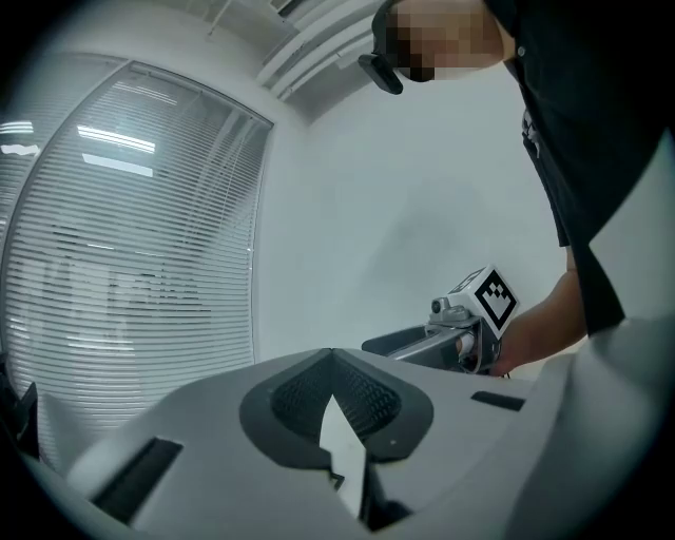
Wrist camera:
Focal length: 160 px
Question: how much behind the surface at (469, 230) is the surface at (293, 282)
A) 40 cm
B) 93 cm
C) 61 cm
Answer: A

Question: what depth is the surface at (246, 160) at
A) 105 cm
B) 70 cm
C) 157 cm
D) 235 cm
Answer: B

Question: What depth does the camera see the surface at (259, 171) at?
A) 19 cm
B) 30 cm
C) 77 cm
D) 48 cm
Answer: C

